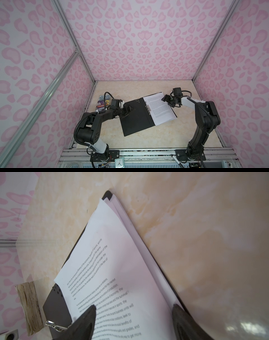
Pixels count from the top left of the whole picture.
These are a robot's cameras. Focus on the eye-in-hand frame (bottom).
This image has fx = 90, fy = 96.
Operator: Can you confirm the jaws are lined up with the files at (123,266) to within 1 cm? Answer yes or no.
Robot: No.
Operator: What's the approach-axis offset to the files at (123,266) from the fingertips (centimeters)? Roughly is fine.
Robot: Something like 4 cm.
